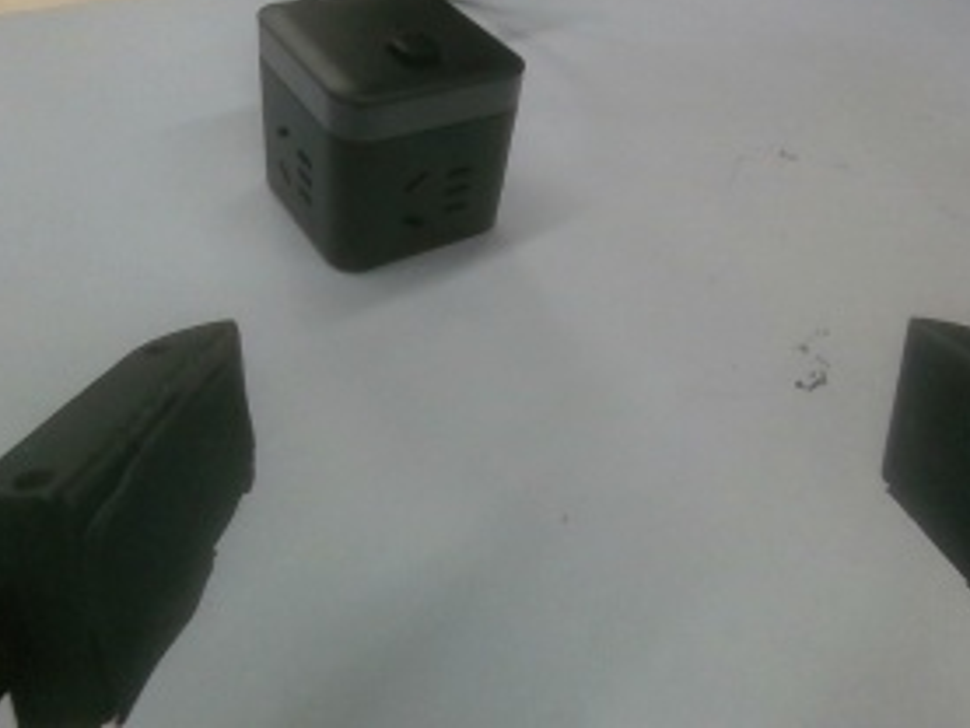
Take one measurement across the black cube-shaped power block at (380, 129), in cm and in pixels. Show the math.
True size: about 7.5 cm
Edges: (264, 136), (512, 122)
Size in the image = sqrt((512 - 264)^2 + (136 - 122)^2) = 248 px
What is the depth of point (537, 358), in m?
0.210
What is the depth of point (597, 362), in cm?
21.3
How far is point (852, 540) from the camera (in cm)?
18.4
